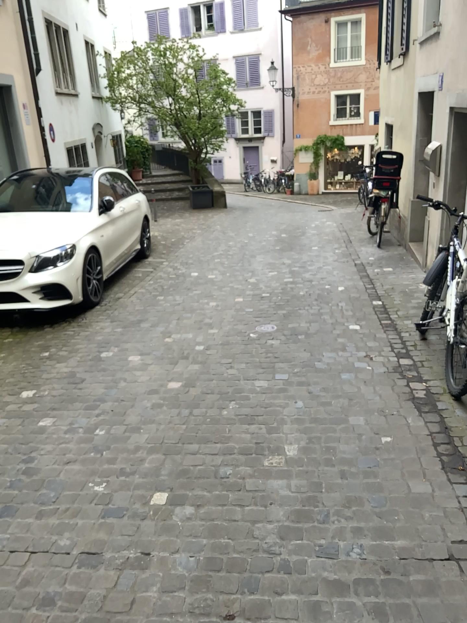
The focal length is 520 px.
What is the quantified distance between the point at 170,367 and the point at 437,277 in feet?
6.69

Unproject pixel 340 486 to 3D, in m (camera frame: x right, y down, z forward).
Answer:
(0.50, 0.85, 2.42)

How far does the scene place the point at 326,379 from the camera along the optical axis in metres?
3.55

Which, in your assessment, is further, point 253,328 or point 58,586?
point 253,328

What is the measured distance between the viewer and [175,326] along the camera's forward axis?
4852mm

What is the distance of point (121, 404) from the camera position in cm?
340

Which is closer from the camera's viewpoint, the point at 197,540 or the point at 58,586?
the point at 58,586

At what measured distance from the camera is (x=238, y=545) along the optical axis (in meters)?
2.10

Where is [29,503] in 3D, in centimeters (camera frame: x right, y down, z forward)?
(-96, 93, 245)

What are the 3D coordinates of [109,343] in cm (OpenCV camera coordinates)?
(-107, 33, 452)

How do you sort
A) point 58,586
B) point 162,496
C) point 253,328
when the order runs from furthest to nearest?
1. point 253,328
2. point 162,496
3. point 58,586

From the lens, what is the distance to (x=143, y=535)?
2193mm

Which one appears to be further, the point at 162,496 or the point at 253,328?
the point at 253,328

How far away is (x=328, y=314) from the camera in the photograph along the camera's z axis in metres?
4.94

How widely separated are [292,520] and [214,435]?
824mm

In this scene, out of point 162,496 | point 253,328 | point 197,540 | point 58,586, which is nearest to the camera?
point 58,586

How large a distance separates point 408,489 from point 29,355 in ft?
10.7

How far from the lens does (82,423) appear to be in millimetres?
3172

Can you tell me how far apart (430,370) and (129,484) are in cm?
216

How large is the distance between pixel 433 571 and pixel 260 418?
135 cm

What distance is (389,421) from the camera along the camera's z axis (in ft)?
9.73

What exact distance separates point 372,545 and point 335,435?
829 millimetres

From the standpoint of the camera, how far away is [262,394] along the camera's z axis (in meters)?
3.41
